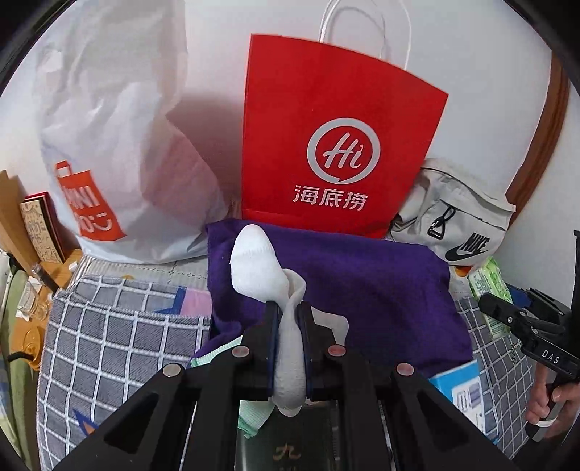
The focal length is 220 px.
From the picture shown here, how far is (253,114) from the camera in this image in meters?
0.19

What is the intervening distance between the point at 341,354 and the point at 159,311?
23.5 centimetres

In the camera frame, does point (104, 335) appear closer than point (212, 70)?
Yes

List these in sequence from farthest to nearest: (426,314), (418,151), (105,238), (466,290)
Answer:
(466,290)
(426,314)
(418,151)
(105,238)

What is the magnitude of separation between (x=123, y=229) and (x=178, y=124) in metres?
0.20

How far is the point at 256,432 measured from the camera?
4.34 inches

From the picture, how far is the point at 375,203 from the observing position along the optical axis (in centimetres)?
28.3

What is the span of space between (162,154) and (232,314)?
170 mm

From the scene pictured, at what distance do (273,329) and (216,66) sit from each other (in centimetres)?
33.5

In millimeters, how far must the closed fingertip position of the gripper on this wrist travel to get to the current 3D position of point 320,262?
188

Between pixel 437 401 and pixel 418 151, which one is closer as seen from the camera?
pixel 437 401

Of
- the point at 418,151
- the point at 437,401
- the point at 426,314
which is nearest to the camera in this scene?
the point at 437,401

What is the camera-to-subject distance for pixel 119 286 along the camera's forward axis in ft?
0.76

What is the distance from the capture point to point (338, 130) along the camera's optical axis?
0.679 feet

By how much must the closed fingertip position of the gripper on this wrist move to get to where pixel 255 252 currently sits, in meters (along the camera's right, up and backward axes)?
(-0.020, 0.034, -0.014)

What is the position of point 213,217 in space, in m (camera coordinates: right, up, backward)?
(-0.094, 0.044, -0.273)

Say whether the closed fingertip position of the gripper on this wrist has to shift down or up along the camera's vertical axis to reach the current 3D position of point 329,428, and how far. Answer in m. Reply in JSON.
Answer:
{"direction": "down", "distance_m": 0.107}

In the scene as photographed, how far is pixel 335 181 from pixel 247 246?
16.0 cm

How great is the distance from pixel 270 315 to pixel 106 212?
0.19m

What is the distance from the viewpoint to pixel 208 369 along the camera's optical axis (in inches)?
2.52

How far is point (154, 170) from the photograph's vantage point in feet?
0.52

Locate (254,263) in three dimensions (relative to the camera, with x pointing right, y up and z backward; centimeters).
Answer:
(-2.0, -0.7, -13.9)

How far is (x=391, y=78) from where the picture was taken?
157mm

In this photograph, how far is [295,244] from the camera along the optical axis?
30.7 centimetres

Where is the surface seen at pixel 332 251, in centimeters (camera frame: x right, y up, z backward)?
(6.5, 0.1, -31.5)

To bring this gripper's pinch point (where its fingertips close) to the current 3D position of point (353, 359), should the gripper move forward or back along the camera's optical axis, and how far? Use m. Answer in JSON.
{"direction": "back", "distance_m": 0.060}

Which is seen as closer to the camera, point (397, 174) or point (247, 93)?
point (247, 93)
